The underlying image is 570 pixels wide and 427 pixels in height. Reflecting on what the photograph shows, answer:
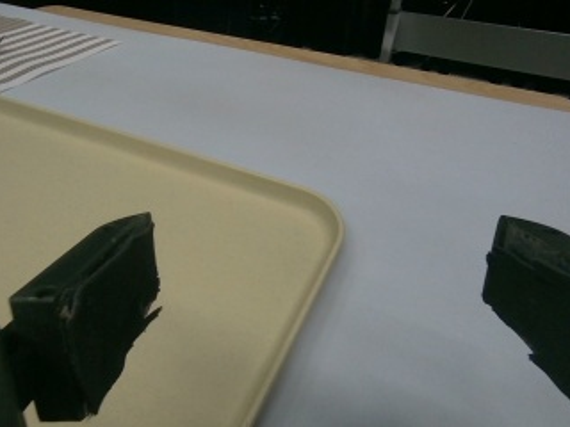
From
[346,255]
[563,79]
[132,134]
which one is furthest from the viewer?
[563,79]

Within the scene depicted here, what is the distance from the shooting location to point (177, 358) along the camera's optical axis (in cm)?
16.1

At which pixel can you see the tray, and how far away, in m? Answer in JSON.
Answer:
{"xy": [82, 194], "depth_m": 0.238}

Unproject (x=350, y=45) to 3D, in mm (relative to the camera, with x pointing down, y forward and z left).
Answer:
(-709, 1628, -274)

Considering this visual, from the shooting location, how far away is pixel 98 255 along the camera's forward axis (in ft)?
0.229

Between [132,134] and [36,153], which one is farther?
[132,134]

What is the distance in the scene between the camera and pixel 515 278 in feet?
0.264

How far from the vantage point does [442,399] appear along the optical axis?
0.154 m

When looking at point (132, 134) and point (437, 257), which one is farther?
point (132, 134)

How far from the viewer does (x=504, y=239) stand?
0.276ft

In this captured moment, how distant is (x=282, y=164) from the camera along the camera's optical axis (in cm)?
27.3

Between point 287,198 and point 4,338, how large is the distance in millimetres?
184

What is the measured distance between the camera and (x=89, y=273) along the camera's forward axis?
6.5 centimetres

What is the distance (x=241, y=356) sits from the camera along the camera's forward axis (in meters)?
0.163

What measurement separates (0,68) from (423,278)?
44.5 cm

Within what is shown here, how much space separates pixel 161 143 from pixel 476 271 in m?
0.211

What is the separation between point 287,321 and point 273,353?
0.057 feet

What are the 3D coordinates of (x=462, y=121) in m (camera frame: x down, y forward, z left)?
(-0.078, 0.330, -0.151)
